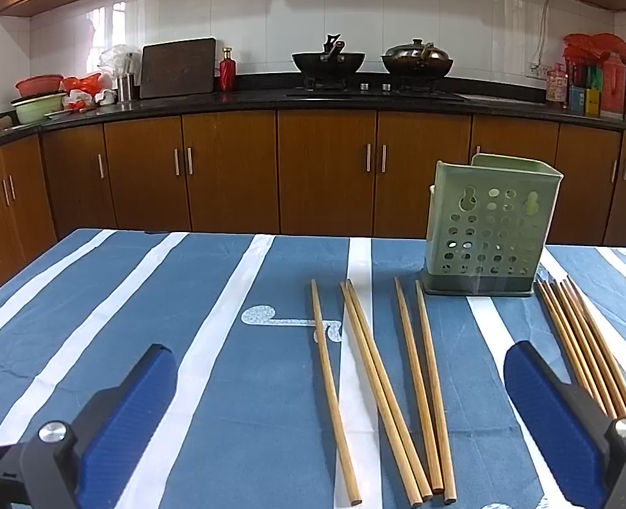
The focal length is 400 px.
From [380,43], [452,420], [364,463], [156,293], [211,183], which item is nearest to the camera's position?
[364,463]

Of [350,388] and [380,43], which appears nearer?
[350,388]

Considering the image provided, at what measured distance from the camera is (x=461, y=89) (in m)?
1.828

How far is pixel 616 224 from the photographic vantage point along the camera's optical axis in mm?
1506

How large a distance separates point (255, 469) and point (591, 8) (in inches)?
103.25

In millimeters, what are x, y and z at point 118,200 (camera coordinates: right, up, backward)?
(-857, 226, -1572)

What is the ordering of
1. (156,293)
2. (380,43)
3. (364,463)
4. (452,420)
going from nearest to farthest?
(364,463)
(452,420)
(156,293)
(380,43)

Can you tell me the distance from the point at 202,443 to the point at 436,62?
164.5cm

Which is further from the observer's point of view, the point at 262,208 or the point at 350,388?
the point at 262,208

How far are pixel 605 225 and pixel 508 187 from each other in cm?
169.5

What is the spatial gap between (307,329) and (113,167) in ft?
4.895

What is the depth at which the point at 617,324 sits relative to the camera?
325 mm

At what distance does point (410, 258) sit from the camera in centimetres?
48.5

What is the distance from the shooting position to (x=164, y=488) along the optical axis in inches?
7.89

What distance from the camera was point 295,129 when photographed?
142.2cm

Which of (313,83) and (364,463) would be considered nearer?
(364,463)

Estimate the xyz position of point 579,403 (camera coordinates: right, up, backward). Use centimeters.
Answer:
(6.2, -3.6, -7.3)

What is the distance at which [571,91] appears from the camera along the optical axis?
1629 millimetres

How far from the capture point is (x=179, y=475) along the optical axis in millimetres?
211

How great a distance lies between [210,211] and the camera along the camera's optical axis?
1.579 m

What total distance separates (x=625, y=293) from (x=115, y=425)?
0.533 meters

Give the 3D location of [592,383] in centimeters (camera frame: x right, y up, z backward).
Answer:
(22.7, -11.0, -25.2)

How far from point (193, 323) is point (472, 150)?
4.522 ft
